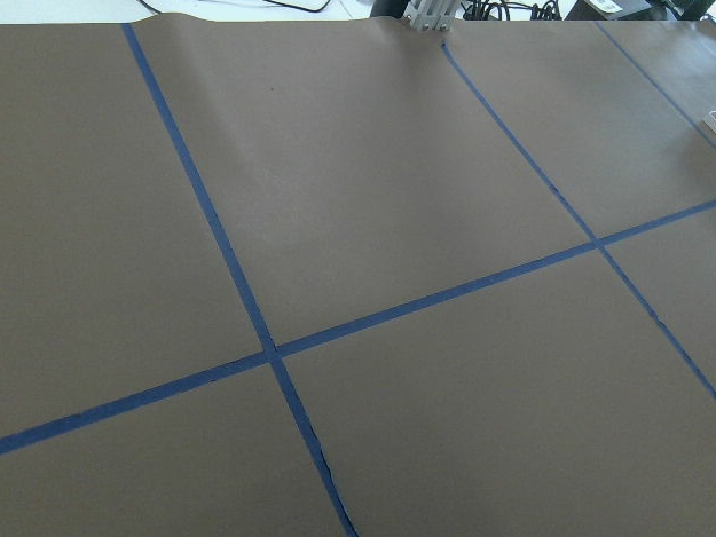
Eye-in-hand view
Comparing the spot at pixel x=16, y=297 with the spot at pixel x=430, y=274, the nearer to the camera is the spot at pixel x=16, y=297.
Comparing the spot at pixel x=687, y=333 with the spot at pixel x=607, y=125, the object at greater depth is the spot at pixel x=607, y=125.
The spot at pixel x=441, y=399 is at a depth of 43 centimeters.
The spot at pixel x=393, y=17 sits 73 centimeters from the camera.
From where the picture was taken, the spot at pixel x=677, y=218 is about 68 centimeters away.
